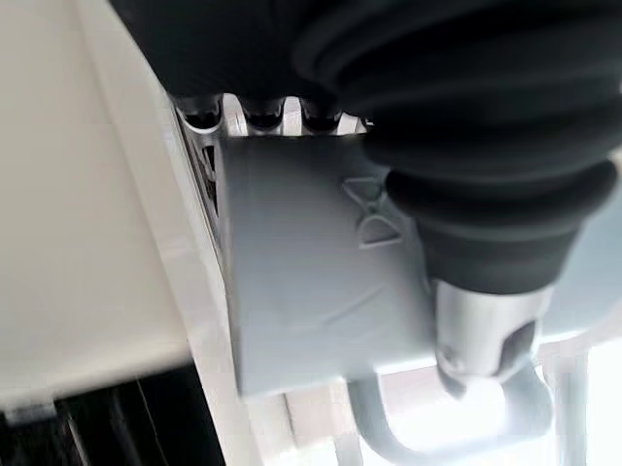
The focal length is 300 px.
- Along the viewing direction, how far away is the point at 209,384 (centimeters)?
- About 37.0 cm
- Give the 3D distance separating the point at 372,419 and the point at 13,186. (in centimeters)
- About 45.4 cm
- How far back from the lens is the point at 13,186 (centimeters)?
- About 33.9 cm
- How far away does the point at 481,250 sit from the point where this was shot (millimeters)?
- About 60 mm
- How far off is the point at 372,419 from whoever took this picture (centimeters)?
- About 8.8 cm
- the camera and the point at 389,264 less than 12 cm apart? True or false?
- True
